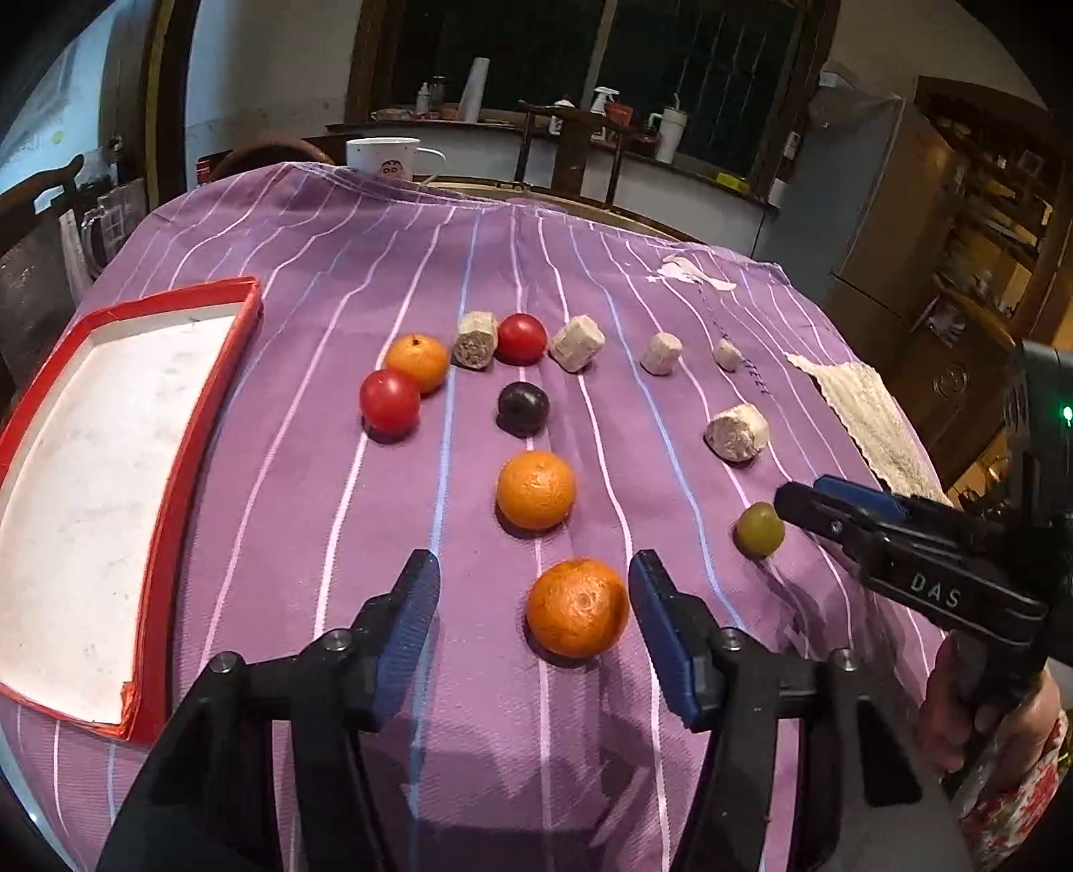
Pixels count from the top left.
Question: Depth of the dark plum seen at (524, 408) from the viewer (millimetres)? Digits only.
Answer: 210

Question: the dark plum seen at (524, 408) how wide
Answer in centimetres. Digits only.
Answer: 2.7

